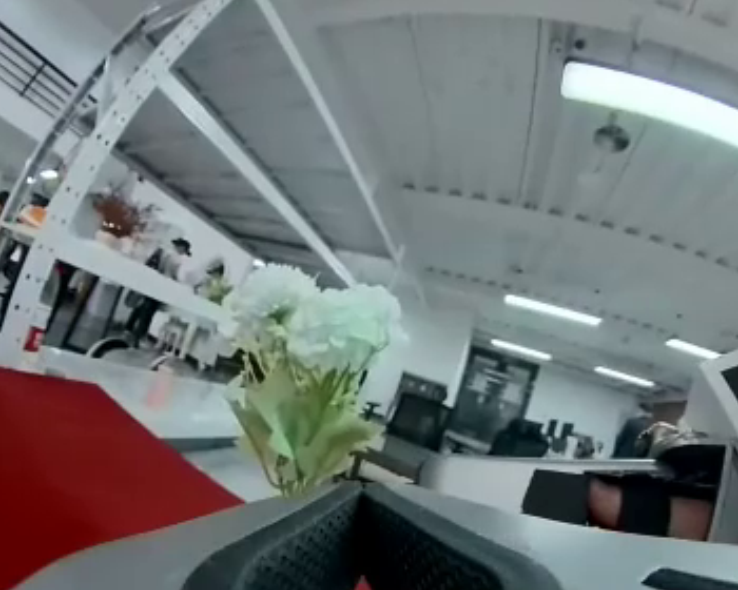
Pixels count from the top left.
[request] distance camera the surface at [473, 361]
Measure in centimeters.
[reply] 462.0 centimeters
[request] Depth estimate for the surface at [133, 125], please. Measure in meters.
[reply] 0.794 meters
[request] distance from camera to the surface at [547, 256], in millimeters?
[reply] 3389 millimeters
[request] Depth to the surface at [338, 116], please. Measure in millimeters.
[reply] 2176 millimeters
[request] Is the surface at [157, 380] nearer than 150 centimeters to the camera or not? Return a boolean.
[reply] True
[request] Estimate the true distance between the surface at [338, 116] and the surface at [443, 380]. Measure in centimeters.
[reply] 365.6 centimeters
